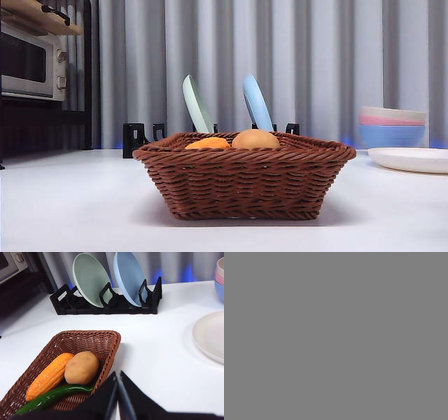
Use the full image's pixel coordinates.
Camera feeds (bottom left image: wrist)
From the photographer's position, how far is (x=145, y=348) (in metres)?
0.486

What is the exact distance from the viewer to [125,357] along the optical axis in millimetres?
477

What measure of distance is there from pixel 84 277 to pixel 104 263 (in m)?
0.203

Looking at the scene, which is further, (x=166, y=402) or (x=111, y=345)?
(x=111, y=345)

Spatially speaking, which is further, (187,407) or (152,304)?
(152,304)

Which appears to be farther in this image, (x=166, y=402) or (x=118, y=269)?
(x=118, y=269)

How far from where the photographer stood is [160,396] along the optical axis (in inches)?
14.42

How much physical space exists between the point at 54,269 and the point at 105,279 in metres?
0.302

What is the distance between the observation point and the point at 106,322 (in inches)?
24.88

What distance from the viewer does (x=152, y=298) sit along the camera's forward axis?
0.577m

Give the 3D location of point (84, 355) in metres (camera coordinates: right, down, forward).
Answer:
(-0.061, 0.043, 0.405)

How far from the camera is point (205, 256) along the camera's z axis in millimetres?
660

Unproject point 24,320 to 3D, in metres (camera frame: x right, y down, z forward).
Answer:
(-0.358, -0.065, 0.772)

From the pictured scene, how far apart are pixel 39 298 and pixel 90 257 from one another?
0.396 m

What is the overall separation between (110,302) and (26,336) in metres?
0.326

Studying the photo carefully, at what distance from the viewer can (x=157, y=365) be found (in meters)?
0.433

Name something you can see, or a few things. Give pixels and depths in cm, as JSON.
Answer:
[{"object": "orange corn", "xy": [50, 375], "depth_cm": 40.0}, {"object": "blue plate", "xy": [129, 274], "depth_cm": 62.9}, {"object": "dark green cucumber", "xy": [52, 398], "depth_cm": 36.6}, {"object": "tan potato", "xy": [81, 367], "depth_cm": 38.1}, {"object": "green plate", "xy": [91, 277], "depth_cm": 67.8}, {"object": "black dish rack", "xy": [123, 307], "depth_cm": 64.1}]

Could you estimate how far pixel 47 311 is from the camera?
2.603 ft
